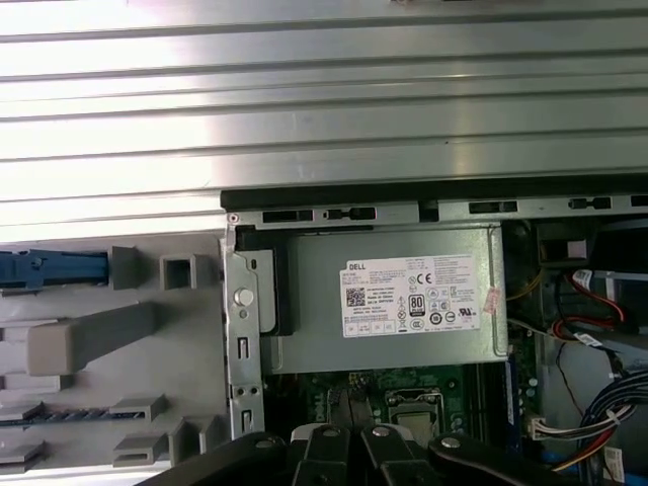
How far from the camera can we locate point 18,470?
13.42 inches

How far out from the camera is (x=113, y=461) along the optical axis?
0.34 metres

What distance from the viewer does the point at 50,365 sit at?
0.757 ft

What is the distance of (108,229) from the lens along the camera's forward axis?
378 millimetres

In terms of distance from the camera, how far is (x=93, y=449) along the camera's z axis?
0.36 m

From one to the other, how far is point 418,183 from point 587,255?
0.11 m

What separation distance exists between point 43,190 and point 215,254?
17.6 centimetres

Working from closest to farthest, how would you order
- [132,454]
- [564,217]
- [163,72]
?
[564,217], [132,454], [163,72]

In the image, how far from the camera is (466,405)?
361 mm

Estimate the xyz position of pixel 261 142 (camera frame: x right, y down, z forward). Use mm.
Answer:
(-58, -101, 382)

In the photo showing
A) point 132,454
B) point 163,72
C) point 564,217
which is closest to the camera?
point 564,217

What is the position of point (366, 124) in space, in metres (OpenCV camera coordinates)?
(0.042, -0.119, 0.384)

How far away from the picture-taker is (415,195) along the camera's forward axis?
21.4 centimetres

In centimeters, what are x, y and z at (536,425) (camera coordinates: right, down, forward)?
(18.4, 15.2, 34.1)

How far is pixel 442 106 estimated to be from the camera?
386mm

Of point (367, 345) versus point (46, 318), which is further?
point (46, 318)

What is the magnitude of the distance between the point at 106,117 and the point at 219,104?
108 millimetres

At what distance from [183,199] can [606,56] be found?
0.43m

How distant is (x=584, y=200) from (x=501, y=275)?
0.06 metres

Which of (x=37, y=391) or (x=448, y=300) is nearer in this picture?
(x=448, y=300)

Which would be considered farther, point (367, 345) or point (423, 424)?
point (423, 424)

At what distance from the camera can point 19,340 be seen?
1.184 feet

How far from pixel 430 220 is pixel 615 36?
0.34 metres
